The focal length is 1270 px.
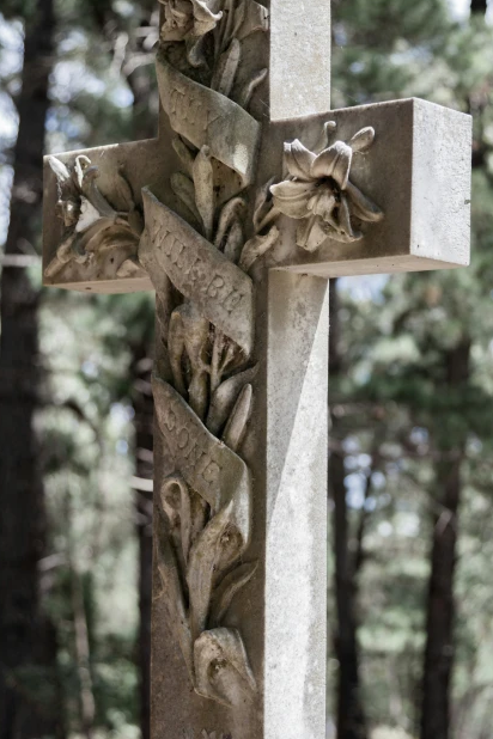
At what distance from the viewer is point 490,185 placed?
9.85 m

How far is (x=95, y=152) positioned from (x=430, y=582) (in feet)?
33.1

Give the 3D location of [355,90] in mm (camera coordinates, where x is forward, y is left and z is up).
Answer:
(8924, -761, 1944)

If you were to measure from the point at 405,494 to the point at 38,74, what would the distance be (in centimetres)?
811

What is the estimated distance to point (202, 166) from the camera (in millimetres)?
3247

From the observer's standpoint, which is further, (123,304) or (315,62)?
(123,304)

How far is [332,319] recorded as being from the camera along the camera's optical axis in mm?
11548

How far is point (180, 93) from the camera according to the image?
10.9 ft

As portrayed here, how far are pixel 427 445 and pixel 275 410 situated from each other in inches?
311

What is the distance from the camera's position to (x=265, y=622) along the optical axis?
9.96ft

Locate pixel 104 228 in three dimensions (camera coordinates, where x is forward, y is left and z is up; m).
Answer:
(3.60, 0.40, 0.40)

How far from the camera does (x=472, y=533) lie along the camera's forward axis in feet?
47.8

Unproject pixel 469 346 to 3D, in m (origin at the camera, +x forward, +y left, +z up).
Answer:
(12.49, -2.18, 0.23)

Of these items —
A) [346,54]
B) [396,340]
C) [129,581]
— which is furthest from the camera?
[129,581]

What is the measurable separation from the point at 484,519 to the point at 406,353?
2.01 m

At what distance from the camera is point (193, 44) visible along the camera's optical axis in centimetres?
334

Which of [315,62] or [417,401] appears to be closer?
[315,62]

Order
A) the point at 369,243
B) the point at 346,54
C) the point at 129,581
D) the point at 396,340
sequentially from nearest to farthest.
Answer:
the point at 369,243, the point at 346,54, the point at 396,340, the point at 129,581

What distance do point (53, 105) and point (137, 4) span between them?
2.34m

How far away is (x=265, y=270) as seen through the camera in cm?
316

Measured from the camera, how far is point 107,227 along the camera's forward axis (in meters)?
3.59

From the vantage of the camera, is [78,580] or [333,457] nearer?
[333,457]

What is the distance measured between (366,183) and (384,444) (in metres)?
8.16
